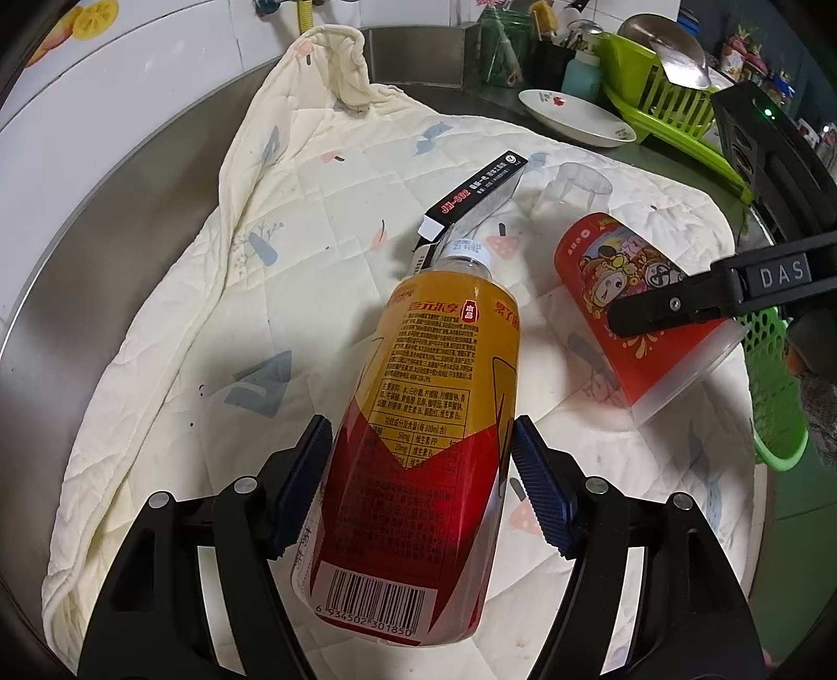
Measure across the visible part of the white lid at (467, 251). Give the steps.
True span: about 2.5 cm
Edges: (444, 246), (490, 257)
Span in the image = sqrt((490 - 444)^2 + (257 - 246)^2) = 47 px
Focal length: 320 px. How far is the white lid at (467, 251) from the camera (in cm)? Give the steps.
Distance from the camera = focal length * true span / span in the image = 320 * 2.5 / 47 = 17.0 cm
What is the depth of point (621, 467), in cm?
14.6
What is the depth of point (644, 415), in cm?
12.6
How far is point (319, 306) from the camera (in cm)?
19.9
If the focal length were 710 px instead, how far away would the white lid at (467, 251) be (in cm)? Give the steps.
Distance from the camera = focal length * true span / span in the image = 710 * 2.5 / 47 = 37.8 cm
